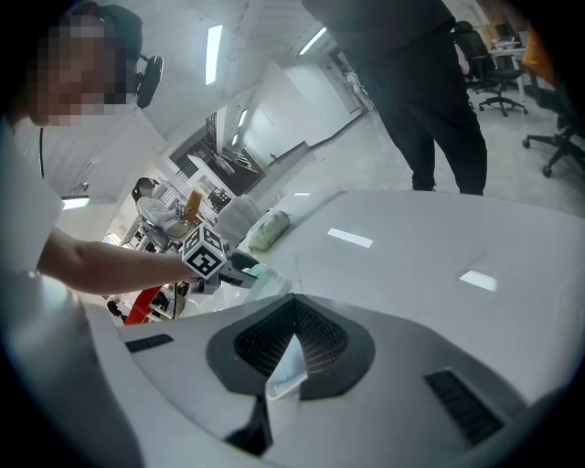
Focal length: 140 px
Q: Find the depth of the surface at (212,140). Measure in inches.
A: 144.5 inches
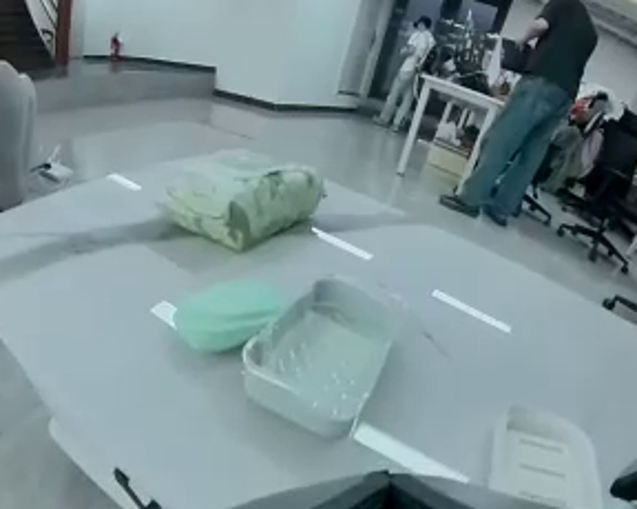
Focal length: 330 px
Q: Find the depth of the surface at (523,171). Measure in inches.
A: 74.4 inches
